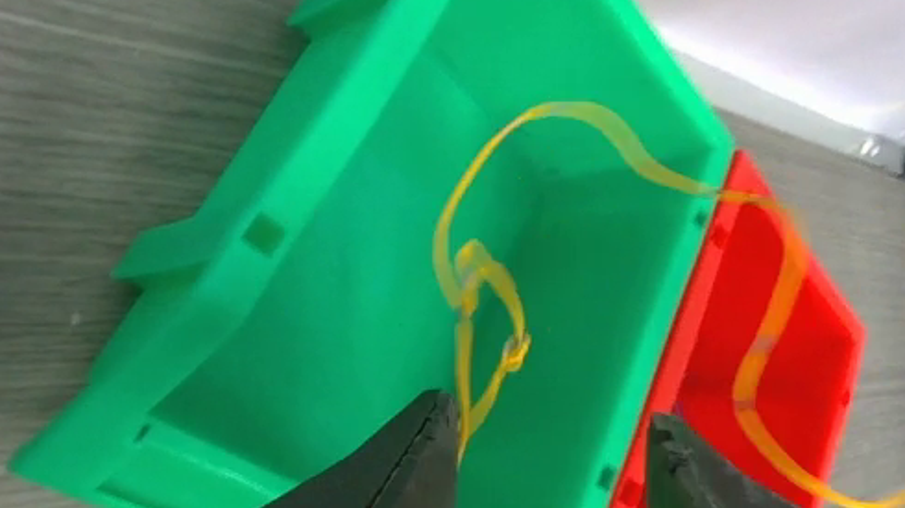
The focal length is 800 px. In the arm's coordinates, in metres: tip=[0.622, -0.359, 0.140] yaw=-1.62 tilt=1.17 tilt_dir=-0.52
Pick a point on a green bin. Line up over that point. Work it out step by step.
Green bin: at (279, 344)
Spot straight below the gripper: (270, 418)
Offset right in the image ≈ 0.001 m
Offset up in the image ≈ 0.021 m
Image right, in the arm's axes = (cos(yaw), sin(yaw)) = (cos(-1.62), sin(-1.62)) = (-0.049, -0.999)
Image up, in the arm's axes = (-sin(yaw), cos(yaw)) = (0.999, -0.049)
Move = offset right * image right + offset up * image up = 0.001 * (-0.049, -0.999) + 0.021 * (0.999, -0.049) = (0.021, -0.002) m
Goal = tip + move = (0.622, -0.359) + (0.021, -0.002) = (0.643, -0.361) m
Length of the move = sqrt(0.021^2 + (-0.002)^2) = 0.021 m
Lined up to begin with (within 0.02 m)? 0.021 >= 0.02, so no
